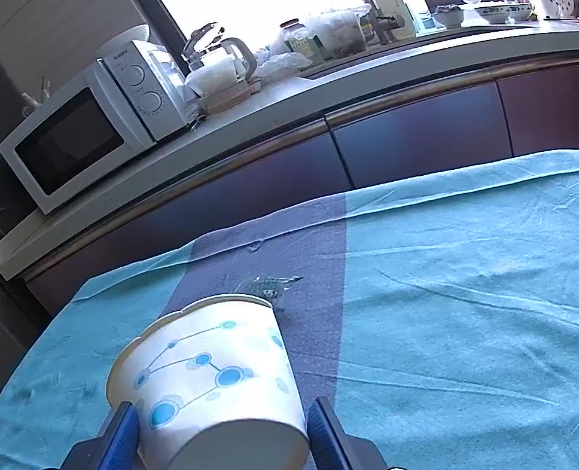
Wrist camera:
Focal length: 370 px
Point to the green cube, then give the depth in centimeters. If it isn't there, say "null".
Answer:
null
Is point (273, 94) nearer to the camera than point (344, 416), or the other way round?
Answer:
Point (344, 416)
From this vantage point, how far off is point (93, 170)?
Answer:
Around 77.1 centimeters
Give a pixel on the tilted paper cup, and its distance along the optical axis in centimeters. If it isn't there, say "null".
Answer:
(212, 400), 9.6 centimeters
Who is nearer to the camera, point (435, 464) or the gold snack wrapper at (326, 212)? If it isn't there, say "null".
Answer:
null
